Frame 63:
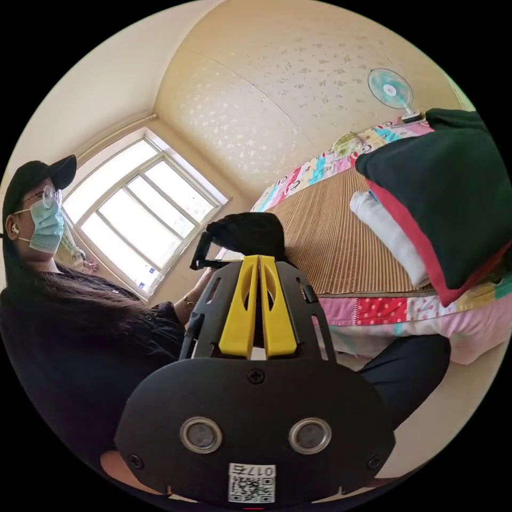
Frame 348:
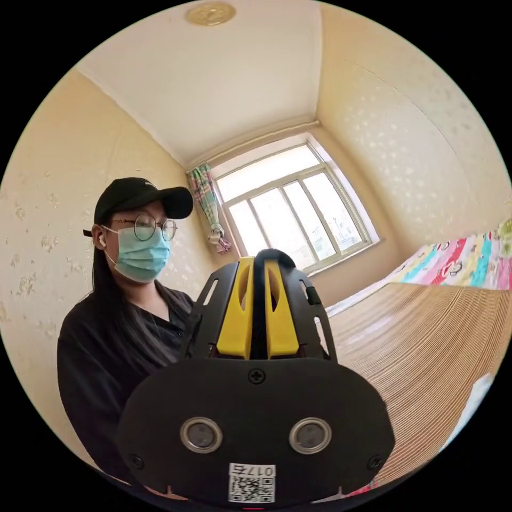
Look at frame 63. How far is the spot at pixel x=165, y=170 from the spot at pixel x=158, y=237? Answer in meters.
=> About 1.05 m
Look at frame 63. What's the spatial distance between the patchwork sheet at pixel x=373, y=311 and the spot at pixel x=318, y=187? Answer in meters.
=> About 0.75 m
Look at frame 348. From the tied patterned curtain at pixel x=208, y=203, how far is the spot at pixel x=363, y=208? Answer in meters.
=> About 2.04 m
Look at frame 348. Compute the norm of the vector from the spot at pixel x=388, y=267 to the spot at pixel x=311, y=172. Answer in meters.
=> About 1.67 m
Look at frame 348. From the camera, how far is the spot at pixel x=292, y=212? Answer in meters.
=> About 1.88 m
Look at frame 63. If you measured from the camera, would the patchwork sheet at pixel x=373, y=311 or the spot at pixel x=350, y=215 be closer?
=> The patchwork sheet at pixel x=373, y=311
